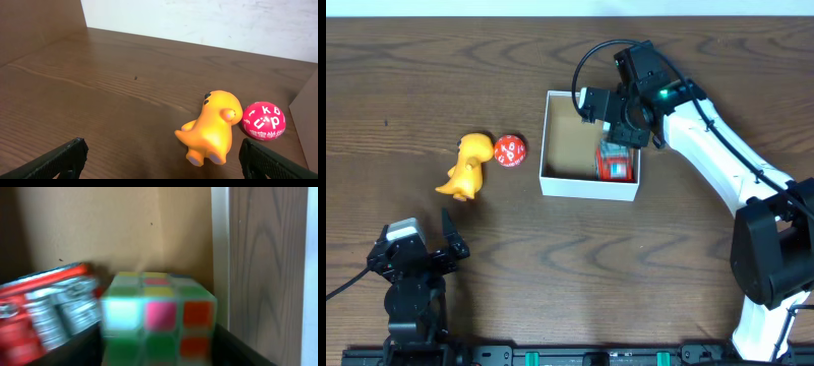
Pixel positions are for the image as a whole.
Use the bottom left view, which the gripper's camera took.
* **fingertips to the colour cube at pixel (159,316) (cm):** 2.1
